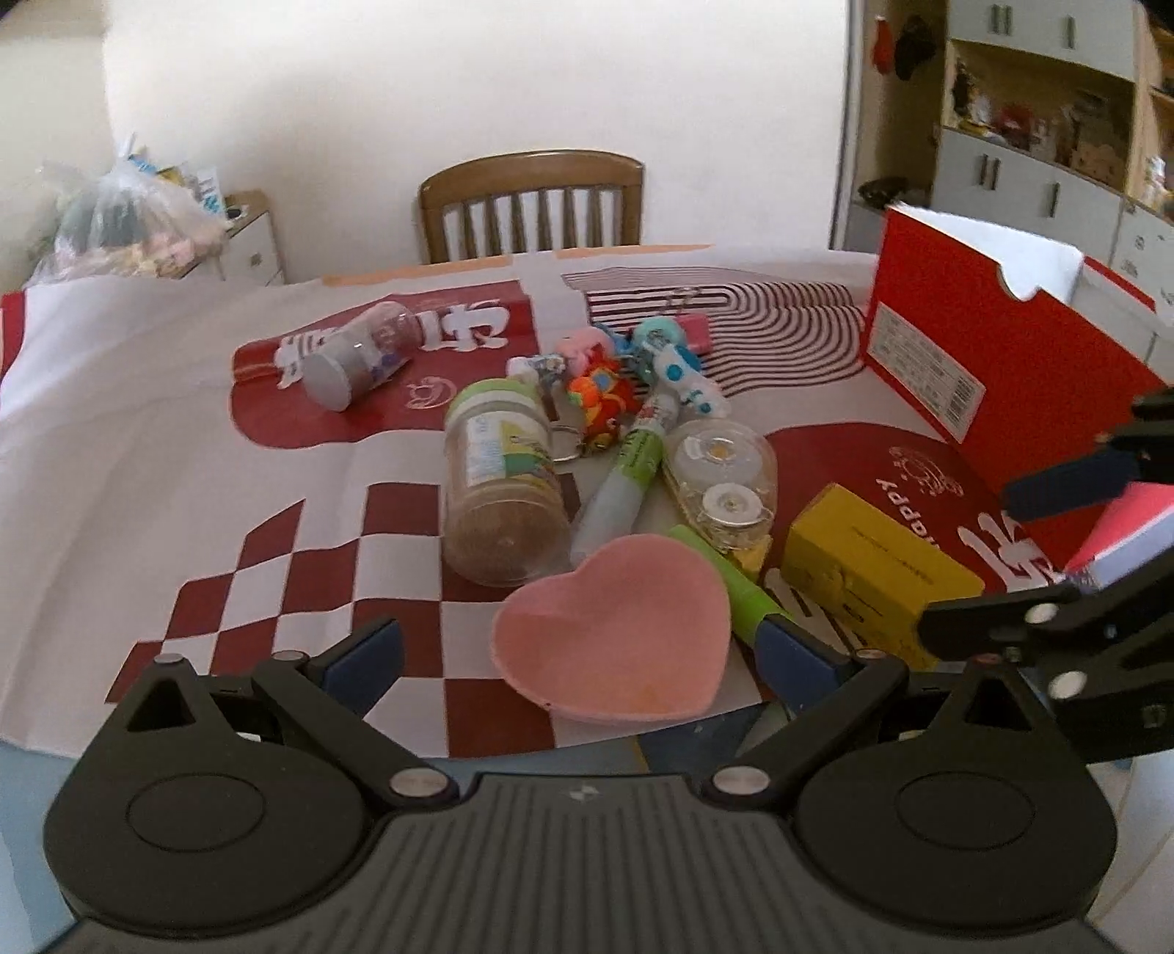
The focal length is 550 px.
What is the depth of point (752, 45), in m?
0.828
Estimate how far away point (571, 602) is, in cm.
16.4
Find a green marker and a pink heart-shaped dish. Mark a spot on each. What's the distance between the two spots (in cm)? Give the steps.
Green marker: at (727, 580), depth ≈ 18.0 cm
Pink heart-shaped dish: at (613, 635), depth ≈ 15.7 cm
Difference across the image ≈ 4.2 cm
Depth difference = 18.0 - 15.7 = 2.3 cm
Distance = √(difference across the image² + depth difference²) = √(4.2² + 2.3²) = 4.8 cm
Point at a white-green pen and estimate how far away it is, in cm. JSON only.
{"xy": [624, 470], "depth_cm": 21.7}
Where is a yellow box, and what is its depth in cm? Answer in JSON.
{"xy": [874, 573], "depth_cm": 15.9}
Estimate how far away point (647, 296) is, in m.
0.360
